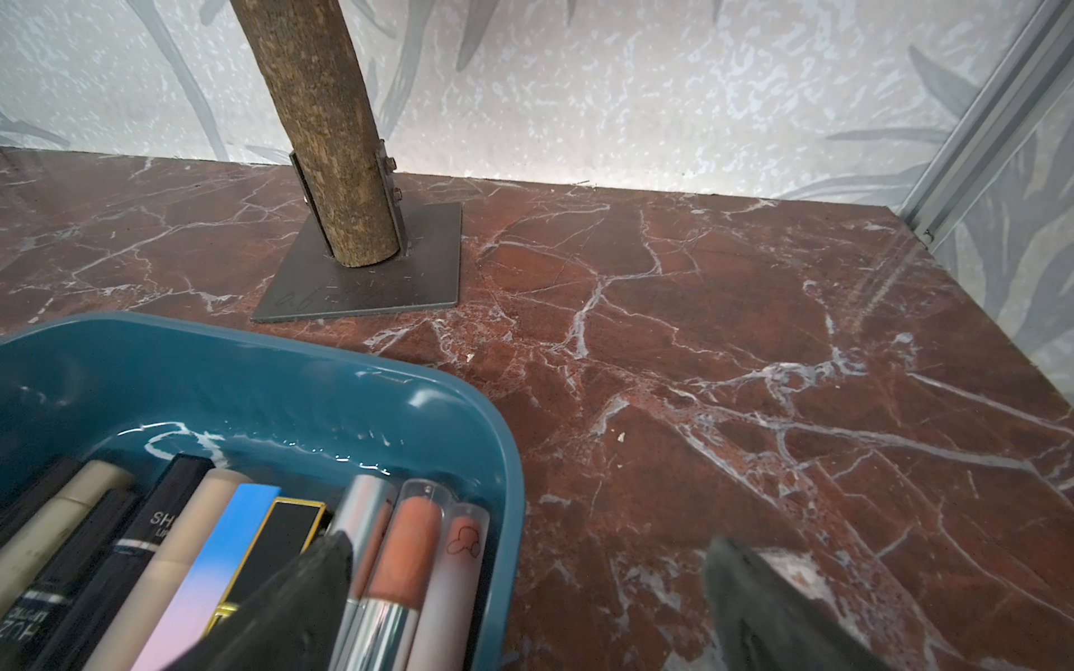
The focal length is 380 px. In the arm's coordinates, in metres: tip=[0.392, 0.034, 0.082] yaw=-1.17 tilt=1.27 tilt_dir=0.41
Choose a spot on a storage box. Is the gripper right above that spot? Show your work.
Storage box: pixel (233, 378)
Going straight down, the gripper lands at: (531, 626)
Gap right in the picture ≈ -0.142 m
Gap up in the picture ≈ 0.082 m
Picture right, in the arm's axes = (cos(yaw), sin(yaw)) = (cos(-1.17), sin(-1.17)) = (0.390, -0.921)
Picture up, in the arm's axes = (-sin(yaw), cos(yaw)) = (0.921, 0.390)
Move = gap right × picture right + gap up × picture up = -0.142 × (0.390, -0.921) + 0.082 × (0.921, 0.390) = (0.020, 0.163) m
Target = tip + move = (0.392, 0.034) + (0.020, 0.163) = (0.412, 0.197) m
Distance to move = √(0.020² + 0.163²) = 0.164 m
Lined up (within 0.02 m)? 0.164 ≥ 0.02, so no
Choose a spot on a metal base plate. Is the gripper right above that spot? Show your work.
Metal base plate: pixel (371, 286)
Going straight down, the gripper lands at: (531, 626)
Gap right in the picture ≈ -0.120 m
Gap up in the picture ≈ 0.196 m
Picture right, in the arm's axes = (cos(yaw), sin(yaw)) = (cos(-1.17), sin(-1.17)) = (0.390, -0.921)
Picture up, in the arm's axes = (-sin(yaw), cos(yaw)) = (0.921, 0.390)
Move = gap right × picture right + gap up × picture up = -0.120 × (0.390, -0.921) + 0.196 × (0.921, 0.390) = (0.134, 0.187) m
Target = tip + move = (0.392, 0.034) + (0.134, 0.187) = (0.526, 0.221) m
Distance to move = √(0.134² + 0.187²) = 0.230 m
Lined up (within 0.02 m)? 0.230 ≥ 0.02, so no
